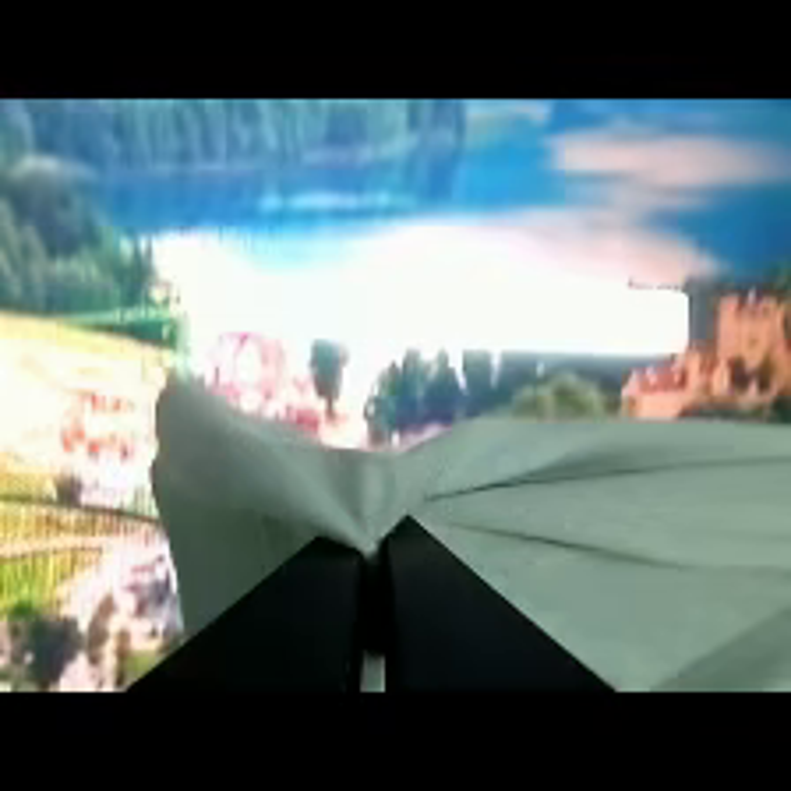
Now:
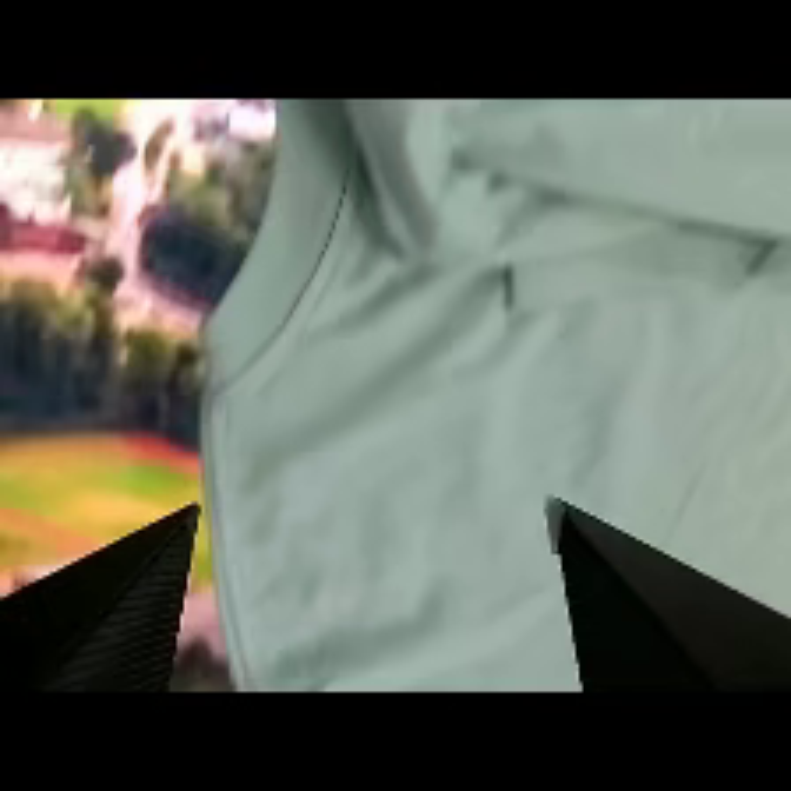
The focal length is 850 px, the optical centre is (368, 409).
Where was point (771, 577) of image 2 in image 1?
out of view
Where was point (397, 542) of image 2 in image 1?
out of view
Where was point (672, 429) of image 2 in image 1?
out of view
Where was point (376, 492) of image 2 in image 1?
out of view
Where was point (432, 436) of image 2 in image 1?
out of view
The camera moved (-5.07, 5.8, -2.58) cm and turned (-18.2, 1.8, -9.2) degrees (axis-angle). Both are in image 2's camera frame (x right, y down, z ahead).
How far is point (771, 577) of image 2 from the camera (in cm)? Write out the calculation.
Same point in image 1: out of view, so can't triangulate
Estimated depth: about 40.4 cm
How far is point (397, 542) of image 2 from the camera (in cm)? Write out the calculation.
Same point in image 1: out of view, so can't triangulate
Estimated depth: about 35.7 cm
